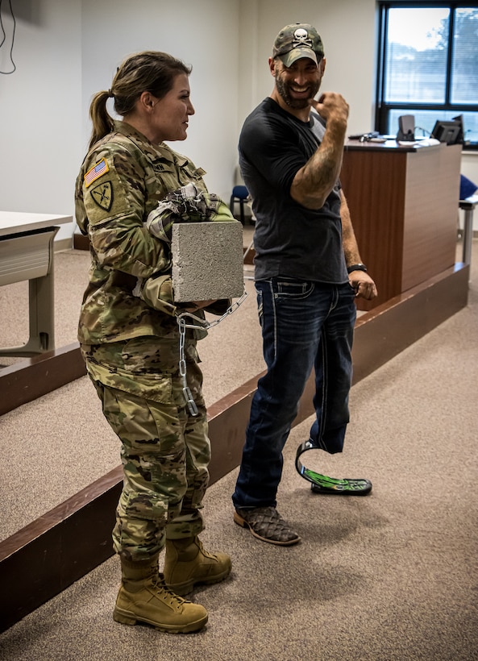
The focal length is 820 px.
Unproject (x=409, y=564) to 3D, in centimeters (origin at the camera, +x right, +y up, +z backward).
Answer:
(48, -66, -231)

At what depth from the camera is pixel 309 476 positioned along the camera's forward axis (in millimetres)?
2742

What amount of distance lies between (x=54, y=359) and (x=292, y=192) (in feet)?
6.18

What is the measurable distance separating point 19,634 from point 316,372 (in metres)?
1.11

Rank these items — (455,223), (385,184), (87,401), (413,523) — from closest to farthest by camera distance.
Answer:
(413,523)
(87,401)
(385,184)
(455,223)

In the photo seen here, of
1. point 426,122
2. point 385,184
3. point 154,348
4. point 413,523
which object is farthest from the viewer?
point 426,122

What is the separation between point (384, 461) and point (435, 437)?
0.35 meters

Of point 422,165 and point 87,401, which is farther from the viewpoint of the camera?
point 422,165

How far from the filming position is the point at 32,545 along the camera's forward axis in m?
1.99

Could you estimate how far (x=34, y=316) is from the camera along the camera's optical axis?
4023 millimetres

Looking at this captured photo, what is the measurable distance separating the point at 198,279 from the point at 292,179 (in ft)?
1.90

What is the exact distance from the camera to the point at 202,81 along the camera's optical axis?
27.5 feet

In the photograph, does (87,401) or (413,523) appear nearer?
(413,523)

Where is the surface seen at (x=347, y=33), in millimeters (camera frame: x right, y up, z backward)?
(1141, 3114, -8641)

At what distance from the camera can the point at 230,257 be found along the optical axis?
1735 millimetres

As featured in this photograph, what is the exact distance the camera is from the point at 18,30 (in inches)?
247

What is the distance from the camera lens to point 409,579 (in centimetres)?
223

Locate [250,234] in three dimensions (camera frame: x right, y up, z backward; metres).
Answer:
(0.12, 1.00, -8.53)

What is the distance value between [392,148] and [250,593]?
313 cm

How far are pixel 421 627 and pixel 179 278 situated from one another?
41.4 inches

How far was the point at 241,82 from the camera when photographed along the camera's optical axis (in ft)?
30.2

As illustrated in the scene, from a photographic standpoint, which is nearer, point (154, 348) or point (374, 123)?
point (154, 348)

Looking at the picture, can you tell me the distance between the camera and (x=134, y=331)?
177 centimetres
